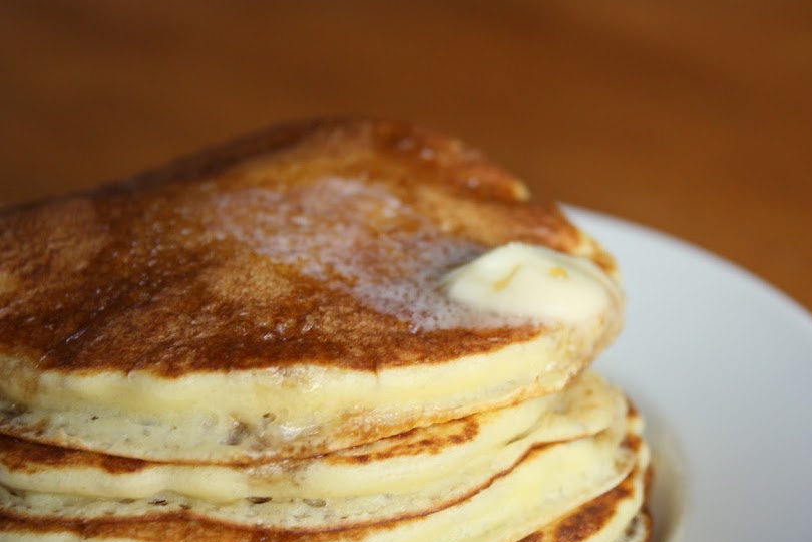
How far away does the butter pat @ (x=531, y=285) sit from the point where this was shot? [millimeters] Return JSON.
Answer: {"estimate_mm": 258}
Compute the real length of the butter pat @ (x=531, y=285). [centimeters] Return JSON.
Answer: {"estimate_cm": 2.6}
